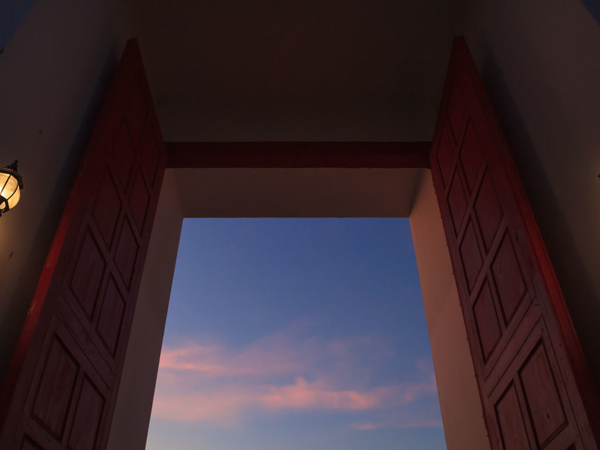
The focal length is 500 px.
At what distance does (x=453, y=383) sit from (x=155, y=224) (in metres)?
2.73

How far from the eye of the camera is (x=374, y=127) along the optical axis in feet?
15.2

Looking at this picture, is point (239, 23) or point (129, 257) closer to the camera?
point (129, 257)

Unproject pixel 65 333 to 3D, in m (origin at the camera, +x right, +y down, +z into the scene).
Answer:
(-1.09, 0.50, 2.33)

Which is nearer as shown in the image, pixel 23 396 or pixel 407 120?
pixel 23 396

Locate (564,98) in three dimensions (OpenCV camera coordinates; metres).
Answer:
(1.29, -0.62, 2.46)

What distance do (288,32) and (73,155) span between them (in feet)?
7.38

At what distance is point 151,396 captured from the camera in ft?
13.2

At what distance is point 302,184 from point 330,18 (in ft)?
5.06

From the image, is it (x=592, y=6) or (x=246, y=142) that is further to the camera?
(x=246, y=142)

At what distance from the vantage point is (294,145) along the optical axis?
177 inches

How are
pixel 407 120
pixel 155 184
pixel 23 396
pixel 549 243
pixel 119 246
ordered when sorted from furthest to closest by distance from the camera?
pixel 407 120 > pixel 155 184 > pixel 119 246 > pixel 549 243 > pixel 23 396

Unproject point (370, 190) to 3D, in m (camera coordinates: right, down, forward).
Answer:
(0.70, -0.35, 5.03)

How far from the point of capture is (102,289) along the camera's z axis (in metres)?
2.80

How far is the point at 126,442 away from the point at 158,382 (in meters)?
9.35

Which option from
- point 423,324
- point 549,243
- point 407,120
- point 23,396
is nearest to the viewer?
point 23,396

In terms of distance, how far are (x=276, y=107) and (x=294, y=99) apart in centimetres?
18

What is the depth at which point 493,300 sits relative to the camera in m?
2.86

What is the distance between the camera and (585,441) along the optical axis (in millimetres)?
1862

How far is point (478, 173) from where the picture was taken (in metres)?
3.13

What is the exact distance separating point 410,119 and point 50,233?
3.32 m

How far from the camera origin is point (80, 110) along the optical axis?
2.92m

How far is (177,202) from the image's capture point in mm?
5021
